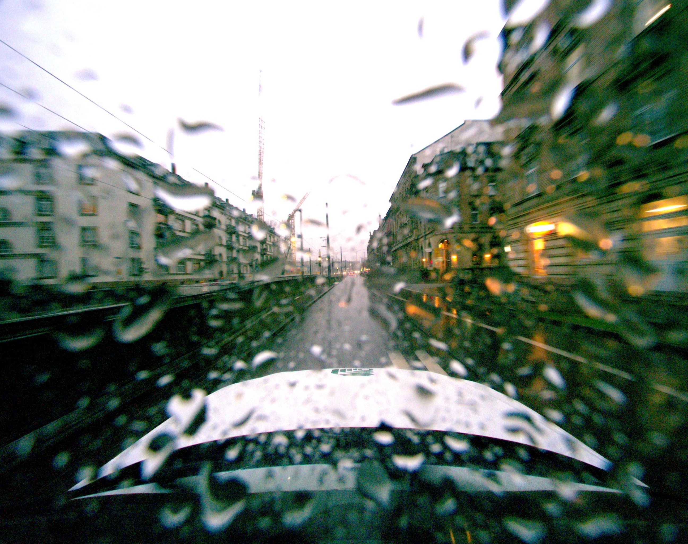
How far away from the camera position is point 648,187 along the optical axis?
7.58 m

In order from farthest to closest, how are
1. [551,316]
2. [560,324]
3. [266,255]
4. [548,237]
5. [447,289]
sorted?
[266,255], [447,289], [548,237], [551,316], [560,324]

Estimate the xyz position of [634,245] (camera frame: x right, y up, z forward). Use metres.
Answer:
(10.63, 0.92, 9.59)

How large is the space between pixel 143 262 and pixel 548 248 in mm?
38448

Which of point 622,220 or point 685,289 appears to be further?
point 622,220

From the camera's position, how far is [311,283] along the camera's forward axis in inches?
626

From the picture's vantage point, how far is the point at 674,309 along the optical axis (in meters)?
7.43

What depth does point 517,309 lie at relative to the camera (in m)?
9.43

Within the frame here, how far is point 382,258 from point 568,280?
34.5m

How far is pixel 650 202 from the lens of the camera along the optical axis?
31.3ft

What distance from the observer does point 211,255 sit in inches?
1816

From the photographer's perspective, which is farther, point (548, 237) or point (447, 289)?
point (447, 289)

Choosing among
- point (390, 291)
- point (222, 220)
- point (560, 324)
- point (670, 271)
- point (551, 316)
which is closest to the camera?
point (560, 324)

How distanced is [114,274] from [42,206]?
31.6ft

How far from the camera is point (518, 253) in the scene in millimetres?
16197

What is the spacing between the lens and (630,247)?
9.57 m

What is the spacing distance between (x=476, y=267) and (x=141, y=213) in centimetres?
4040

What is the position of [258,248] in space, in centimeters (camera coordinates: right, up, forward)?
(-2410, 587, 6890)

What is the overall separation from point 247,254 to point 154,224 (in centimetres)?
2893

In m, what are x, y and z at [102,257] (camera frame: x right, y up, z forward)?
(-25.72, 1.33, 26.85)

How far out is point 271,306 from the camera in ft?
27.5

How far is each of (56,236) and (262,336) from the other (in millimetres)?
34833

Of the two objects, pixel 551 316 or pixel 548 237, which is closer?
pixel 551 316
